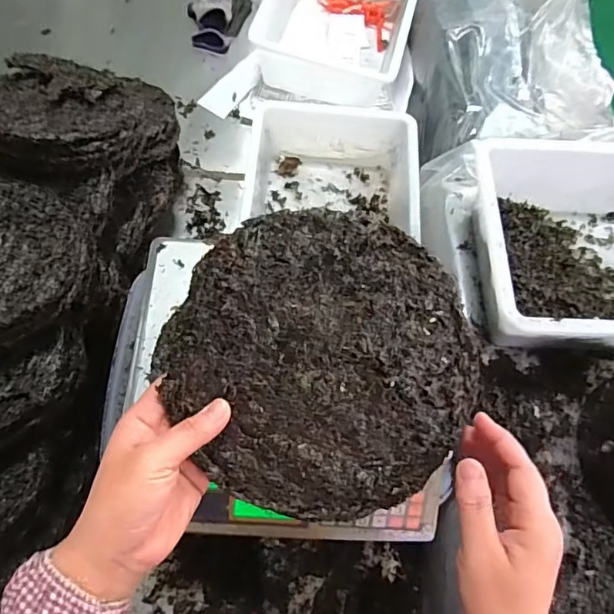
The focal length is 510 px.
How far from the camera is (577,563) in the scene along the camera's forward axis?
546mm

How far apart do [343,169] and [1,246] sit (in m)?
0.606

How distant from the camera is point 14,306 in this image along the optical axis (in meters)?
0.502

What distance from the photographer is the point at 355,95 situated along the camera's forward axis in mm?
1029

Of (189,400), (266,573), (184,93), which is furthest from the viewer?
(184,93)

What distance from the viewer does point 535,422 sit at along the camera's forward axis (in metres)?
0.618

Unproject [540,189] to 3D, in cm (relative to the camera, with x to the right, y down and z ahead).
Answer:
(33.0, -16.3, 74.5)

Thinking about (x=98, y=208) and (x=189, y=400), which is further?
(x=98, y=208)

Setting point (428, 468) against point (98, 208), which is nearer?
point (428, 468)

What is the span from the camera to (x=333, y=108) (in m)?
0.935

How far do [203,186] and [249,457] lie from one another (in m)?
0.681

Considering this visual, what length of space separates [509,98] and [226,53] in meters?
0.565

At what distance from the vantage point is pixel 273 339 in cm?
33.6

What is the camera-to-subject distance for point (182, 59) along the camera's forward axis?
1089 millimetres

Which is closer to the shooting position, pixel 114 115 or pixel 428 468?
pixel 428 468

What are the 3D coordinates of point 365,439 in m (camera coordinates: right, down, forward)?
(0.040, 0.092, 0.346)

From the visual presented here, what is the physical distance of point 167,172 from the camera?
81.8 cm

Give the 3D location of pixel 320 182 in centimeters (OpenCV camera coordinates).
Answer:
(2.3, -22.1, 94.0)

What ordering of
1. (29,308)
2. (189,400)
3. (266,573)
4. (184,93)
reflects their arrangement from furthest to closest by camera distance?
(184,93), (266,573), (29,308), (189,400)

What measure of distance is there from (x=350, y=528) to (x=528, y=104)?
0.780m

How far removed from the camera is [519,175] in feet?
2.399

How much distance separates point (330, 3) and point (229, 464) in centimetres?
110.4

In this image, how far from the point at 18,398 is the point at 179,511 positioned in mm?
288
